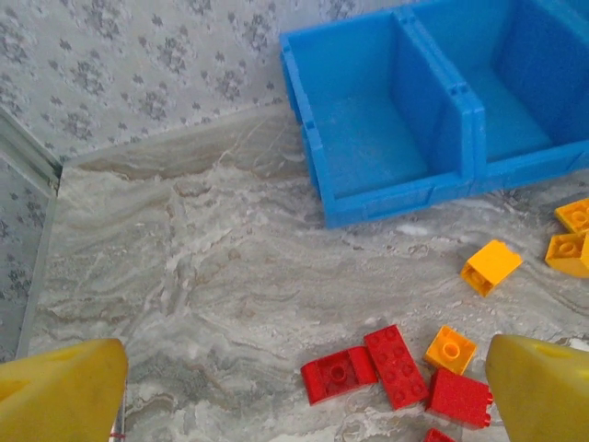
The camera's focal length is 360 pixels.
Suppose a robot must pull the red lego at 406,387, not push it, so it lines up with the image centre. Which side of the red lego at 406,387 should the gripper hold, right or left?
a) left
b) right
a
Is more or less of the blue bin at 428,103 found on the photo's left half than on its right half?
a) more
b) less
b
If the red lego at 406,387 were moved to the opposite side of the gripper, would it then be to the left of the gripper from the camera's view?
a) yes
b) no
a
